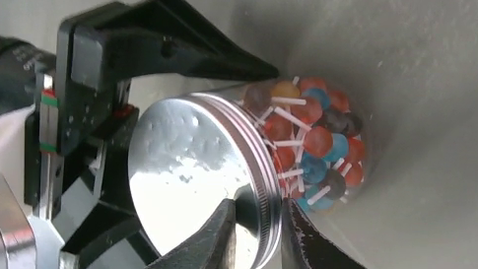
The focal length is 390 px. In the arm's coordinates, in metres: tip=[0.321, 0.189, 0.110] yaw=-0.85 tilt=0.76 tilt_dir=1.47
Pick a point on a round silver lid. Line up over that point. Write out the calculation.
Round silver lid: at (198, 154)
Where the gripper would land: (260, 207)
Gap right in the picture ~ -0.028 m
Gap up in the picture ~ 0.017 m
Picture right, in the arm's axes = (cos(yaw), sin(yaw)) = (cos(-0.85), sin(-0.85)) = (0.660, -0.751)
Picture up, in the arm's axes = (-sin(yaw), cos(yaw)) = (0.751, 0.660)
Move = gap right * picture right + gap up * picture up = -0.028 * (0.660, -0.751) + 0.017 * (0.751, 0.660) = (-0.006, 0.032) m
Goal = tip + move = (0.321, 0.189) + (-0.006, 0.032) = (0.315, 0.221) m
Length of the move = sqrt((-0.006)**2 + 0.032**2) = 0.033 m
Lined up already (within 0.02 m)? 0.033 >= 0.02, so no
